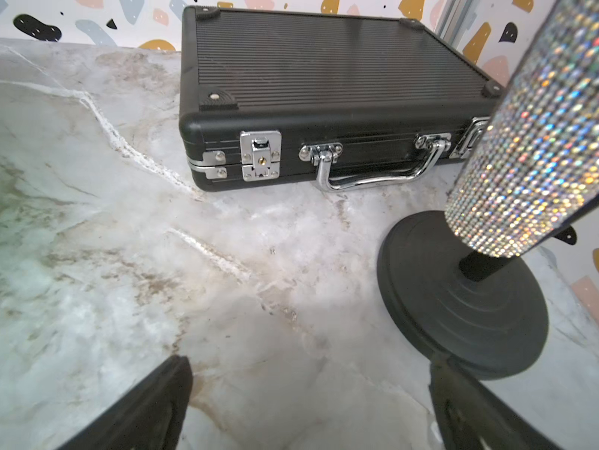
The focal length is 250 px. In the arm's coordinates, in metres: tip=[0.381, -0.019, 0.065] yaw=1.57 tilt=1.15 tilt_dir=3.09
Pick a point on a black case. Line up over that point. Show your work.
Black case: pixel (354, 86)
Where the gripper would land: (300, 390)
Gap right in the picture ≈ 0.033 m
Gap up in the picture ≈ 0.190 m
Picture right, in the arm's axes = (cos(yaw), sin(yaw)) = (cos(1.57), sin(1.57)) = (0.001, 1.000)
Picture up, in the arm's axes = (-sin(yaw), cos(yaw)) = (-1.000, 0.001)
Move = gap right × picture right + gap up × picture up = 0.033 × (0.001, 1.000) + 0.190 × (-1.000, 0.001) = (-0.190, 0.033) m
New position = tip + move = (0.381, -0.019) + (-0.190, 0.033) = (0.191, 0.014) m
Length of the move = √((-0.190)² + 0.033²) = 0.193 m
Lined up before moving (within 0.02 m)? 0.193 ≥ 0.02, so no
